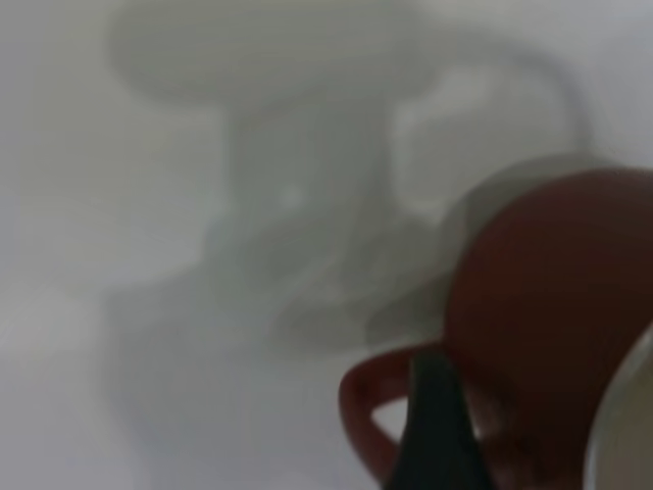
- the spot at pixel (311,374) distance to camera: 21.4 centimetres.
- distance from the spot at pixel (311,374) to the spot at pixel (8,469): 10.5 centimetres.
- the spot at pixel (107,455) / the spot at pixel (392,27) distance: 16.8 centimetres.
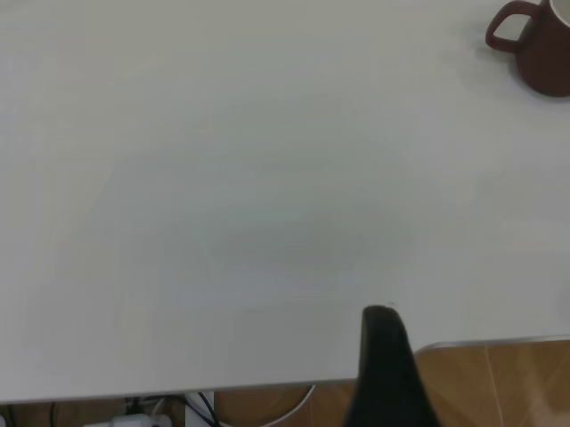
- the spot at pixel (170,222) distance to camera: 49.8 centimetres.
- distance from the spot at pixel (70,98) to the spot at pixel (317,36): 26.3 centimetres.
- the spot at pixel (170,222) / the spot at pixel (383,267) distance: 19.6 centimetres.
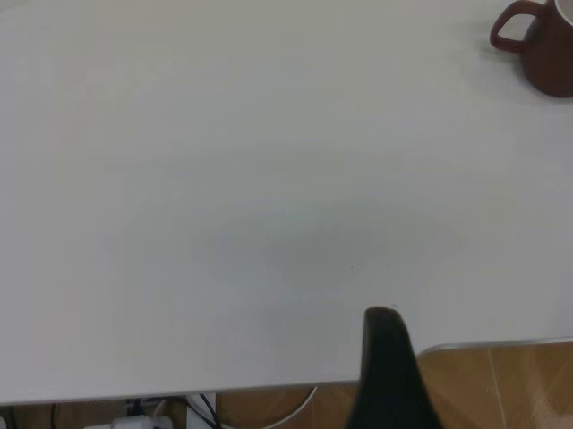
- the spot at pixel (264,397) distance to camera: 131.5 centimetres.
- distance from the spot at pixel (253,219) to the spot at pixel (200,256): 5.8 centimetres.
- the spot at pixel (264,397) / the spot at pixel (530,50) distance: 102.3 centimetres.
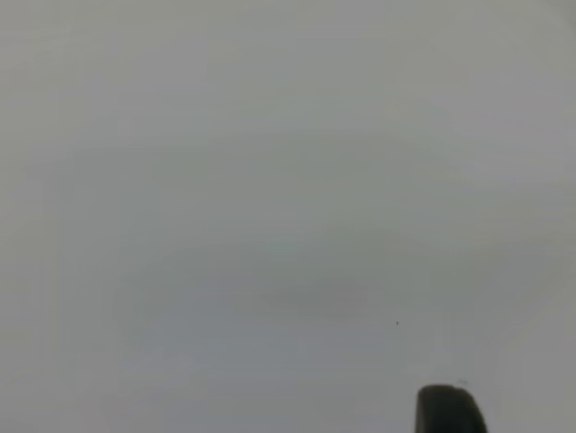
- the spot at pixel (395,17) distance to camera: 57.2 centimetres.
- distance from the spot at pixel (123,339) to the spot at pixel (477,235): 21.3 centimetres.
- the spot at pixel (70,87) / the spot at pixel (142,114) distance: 5.2 centimetres.
